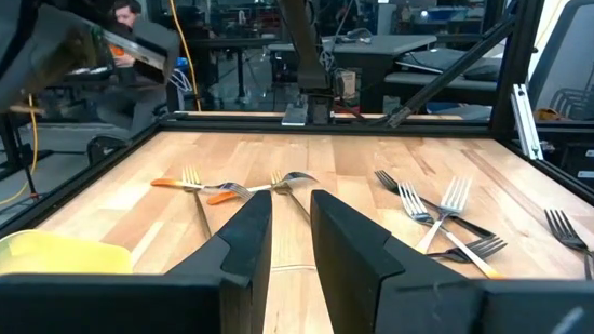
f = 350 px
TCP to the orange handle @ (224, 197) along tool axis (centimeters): 34.3
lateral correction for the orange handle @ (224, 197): left
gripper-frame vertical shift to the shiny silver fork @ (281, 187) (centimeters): down: 18.4
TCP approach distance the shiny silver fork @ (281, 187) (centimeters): 37.2
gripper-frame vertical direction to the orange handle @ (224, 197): down
